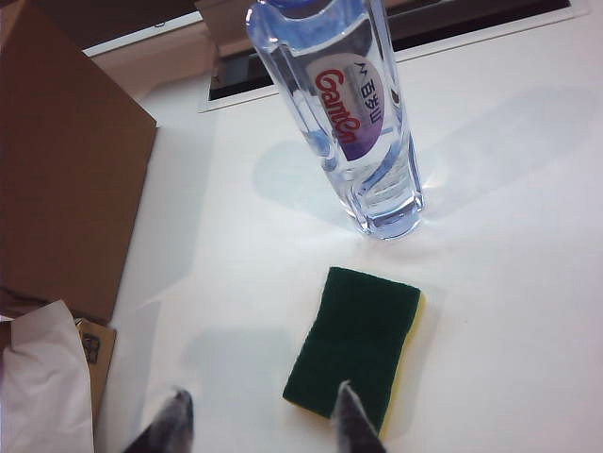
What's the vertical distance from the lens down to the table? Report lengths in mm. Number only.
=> 324
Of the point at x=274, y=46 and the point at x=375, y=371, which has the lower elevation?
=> point at x=375, y=371
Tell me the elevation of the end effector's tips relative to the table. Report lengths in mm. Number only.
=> 230
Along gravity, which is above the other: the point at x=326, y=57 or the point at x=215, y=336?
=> point at x=326, y=57
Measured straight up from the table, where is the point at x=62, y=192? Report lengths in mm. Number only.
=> 92
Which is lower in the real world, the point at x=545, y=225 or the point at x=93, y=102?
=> point at x=545, y=225
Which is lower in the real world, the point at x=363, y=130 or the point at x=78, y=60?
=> point at x=78, y=60
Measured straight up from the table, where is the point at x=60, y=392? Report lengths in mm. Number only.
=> 56
